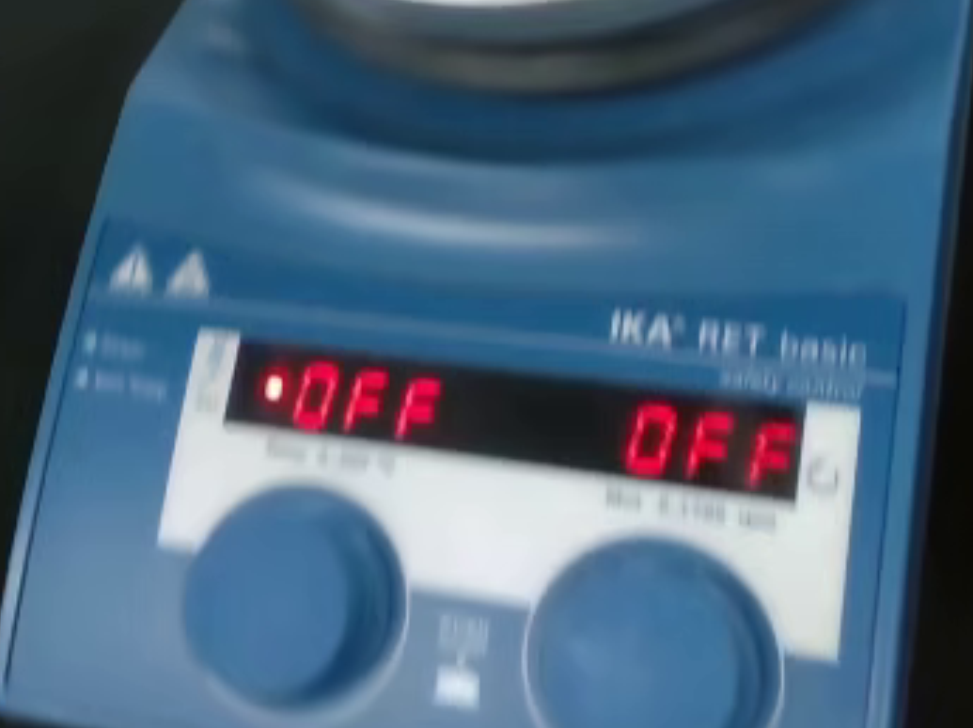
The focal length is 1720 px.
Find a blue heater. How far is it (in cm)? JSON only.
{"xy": [475, 481], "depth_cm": 29.8}
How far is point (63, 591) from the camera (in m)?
0.32
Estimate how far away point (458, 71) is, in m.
0.33
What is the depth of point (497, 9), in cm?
30.7
